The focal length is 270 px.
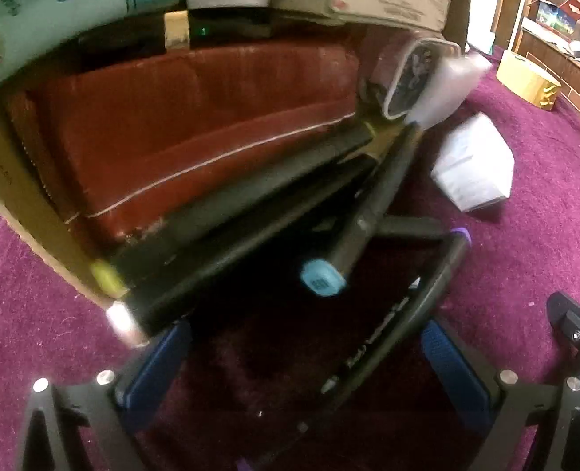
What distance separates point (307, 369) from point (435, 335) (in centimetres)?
5.3

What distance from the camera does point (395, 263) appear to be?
0.408 feet

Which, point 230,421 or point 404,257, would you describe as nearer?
point 230,421

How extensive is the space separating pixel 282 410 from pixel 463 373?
69 millimetres

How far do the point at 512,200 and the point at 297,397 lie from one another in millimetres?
186

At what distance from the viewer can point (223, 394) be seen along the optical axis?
96mm

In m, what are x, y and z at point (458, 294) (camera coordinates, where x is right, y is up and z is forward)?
(0.082, -0.029, 0.112)

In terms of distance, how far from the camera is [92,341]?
0.355 feet

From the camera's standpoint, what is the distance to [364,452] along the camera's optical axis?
0.259 feet

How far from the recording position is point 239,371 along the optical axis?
102 mm

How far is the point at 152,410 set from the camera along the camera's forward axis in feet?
0.222

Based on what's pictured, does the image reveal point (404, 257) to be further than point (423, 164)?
No

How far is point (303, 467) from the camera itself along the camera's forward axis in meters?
0.077

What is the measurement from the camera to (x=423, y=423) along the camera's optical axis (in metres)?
0.082

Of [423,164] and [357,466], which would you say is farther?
[423,164]

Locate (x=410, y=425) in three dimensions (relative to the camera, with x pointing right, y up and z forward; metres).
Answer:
(0.048, -0.077, 0.083)

